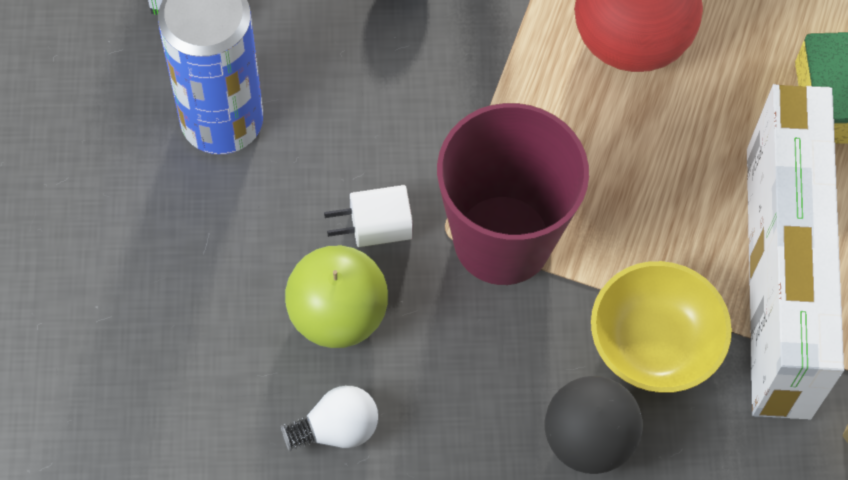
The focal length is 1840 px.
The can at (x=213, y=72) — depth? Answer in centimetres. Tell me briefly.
Roughly 106.8 centimetres.
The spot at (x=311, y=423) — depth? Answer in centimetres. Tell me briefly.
Roughly 107.1 centimetres.
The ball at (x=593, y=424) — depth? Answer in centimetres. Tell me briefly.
Roughly 104.3 centimetres.
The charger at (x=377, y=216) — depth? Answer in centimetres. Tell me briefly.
Roughly 112.5 centimetres.
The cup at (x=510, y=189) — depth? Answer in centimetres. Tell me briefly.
Roughly 114.7 centimetres.
